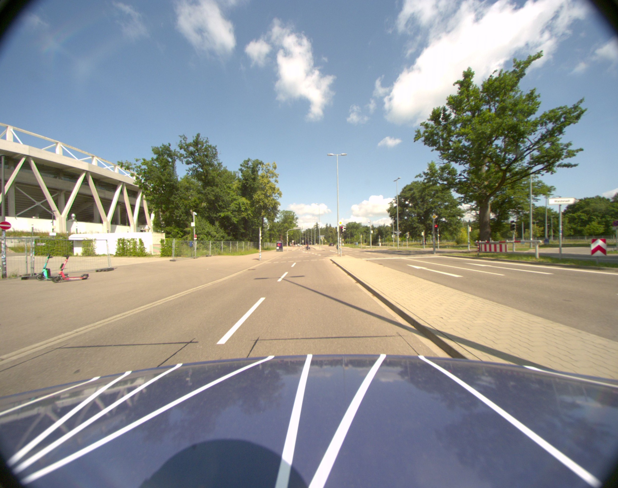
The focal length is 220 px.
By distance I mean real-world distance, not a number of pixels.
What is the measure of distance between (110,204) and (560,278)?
338 feet

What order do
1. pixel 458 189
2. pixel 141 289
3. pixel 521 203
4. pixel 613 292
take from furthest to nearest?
pixel 521 203
pixel 458 189
pixel 141 289
pixel 613 292

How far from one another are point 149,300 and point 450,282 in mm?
10554

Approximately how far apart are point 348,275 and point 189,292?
6.80m

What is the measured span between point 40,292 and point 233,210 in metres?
29.3

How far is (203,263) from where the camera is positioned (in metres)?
19.9

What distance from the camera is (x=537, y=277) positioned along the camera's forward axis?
8.63 m

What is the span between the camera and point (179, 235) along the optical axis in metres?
39.5

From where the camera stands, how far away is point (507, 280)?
8171 millimetres

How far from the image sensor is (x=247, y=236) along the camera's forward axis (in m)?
51.4

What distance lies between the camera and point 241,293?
7.72 metres

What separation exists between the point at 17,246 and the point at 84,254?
2420 cm

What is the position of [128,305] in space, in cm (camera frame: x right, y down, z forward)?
(-546, 177, 653)

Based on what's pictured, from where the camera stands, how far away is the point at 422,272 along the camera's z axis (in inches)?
429

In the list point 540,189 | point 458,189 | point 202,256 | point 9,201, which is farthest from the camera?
point 9,201

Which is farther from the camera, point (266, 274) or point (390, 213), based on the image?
point (390, 213)

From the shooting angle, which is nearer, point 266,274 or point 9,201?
point 266,274

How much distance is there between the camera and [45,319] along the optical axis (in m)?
5.25

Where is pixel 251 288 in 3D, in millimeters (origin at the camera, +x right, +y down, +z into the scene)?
(-2337, 1677, 8672)

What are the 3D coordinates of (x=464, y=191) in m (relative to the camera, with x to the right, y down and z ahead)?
(14.74, -5.21, 20.72)

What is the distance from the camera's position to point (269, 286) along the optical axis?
8.87 m

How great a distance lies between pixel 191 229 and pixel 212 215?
3954 mm
